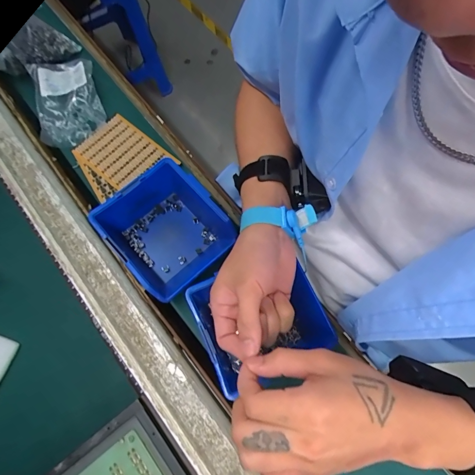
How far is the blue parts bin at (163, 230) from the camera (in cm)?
40.1
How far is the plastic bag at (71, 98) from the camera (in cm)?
49.1
